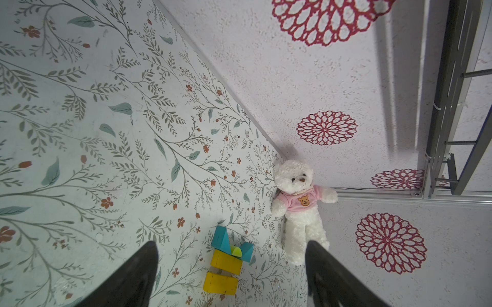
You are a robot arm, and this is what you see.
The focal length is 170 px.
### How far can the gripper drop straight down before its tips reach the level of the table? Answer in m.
0.239 metres.

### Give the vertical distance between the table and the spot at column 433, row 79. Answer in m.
0.397 metres.

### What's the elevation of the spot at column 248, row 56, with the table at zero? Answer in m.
0.085 metres.

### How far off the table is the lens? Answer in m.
0.307 metres.

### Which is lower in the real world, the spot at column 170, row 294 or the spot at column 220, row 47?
The spot at column 170, row 294.

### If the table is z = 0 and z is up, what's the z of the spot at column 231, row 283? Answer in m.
0.016 metres.

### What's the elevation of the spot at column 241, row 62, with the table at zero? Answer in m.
0.058 metres.

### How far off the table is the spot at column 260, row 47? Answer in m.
0.121 metres.

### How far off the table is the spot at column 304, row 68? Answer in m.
0.187 metres.

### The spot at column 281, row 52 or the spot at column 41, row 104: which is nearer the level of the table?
The spot at column 41, row 104.

